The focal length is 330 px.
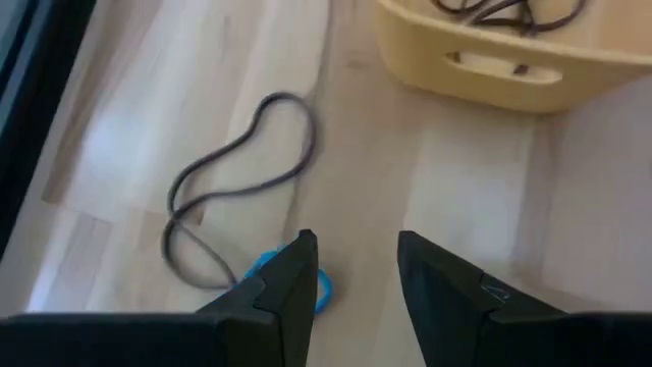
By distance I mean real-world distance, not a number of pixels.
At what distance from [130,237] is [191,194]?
0.115 ft

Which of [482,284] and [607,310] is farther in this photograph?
[607,310]

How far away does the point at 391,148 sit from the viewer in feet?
0.468

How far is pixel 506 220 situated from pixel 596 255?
0.113 ft

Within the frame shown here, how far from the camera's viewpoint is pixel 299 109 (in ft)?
0.497

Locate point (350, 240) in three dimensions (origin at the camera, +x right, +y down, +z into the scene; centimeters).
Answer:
(0.9, 2.2, 13.9)

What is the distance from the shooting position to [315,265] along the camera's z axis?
0.304 ft

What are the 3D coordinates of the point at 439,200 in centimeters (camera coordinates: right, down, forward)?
(4.6, 0.6, 13.7)

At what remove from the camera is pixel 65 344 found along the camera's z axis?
0.117 feet

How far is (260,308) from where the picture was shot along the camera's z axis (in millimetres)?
59

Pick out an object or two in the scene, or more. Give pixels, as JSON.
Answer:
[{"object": "blue band", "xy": [326, 289]}]

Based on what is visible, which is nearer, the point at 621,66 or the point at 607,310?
the point at 621,66

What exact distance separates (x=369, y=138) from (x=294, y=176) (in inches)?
1.45

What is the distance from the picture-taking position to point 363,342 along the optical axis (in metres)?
0.132

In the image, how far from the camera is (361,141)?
14.5 centimetres

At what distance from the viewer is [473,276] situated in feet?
0.238

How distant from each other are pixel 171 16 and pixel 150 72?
0.032m

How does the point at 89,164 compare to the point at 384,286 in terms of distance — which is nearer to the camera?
the point at 384,286
